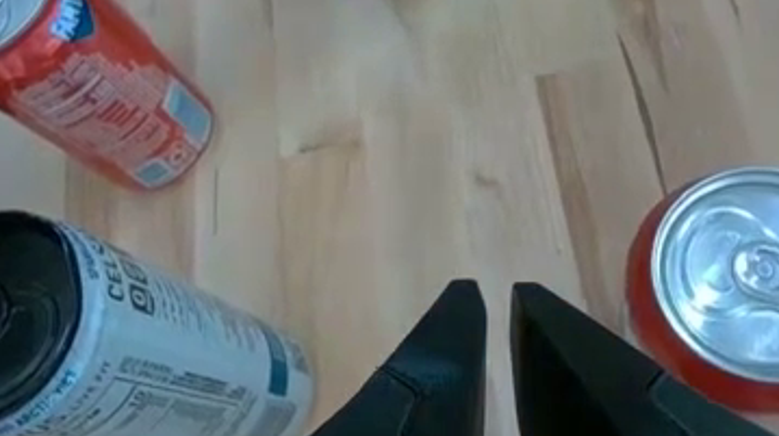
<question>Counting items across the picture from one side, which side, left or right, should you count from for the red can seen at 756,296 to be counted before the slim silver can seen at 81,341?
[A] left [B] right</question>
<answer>B</answer>
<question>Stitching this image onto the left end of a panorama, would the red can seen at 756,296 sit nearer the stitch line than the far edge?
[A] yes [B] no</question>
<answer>A</answer>
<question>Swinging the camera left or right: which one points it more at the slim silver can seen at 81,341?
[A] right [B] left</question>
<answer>B</answer>
